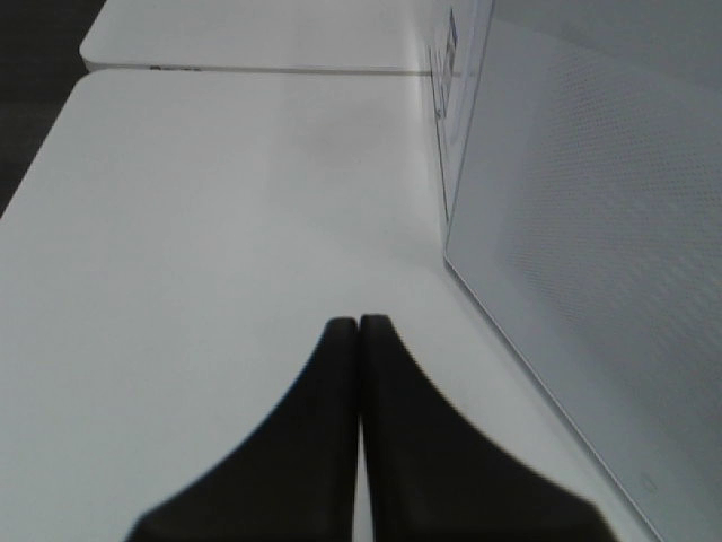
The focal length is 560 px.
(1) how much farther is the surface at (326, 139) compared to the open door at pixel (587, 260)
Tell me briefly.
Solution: Something like 24.0 cm.
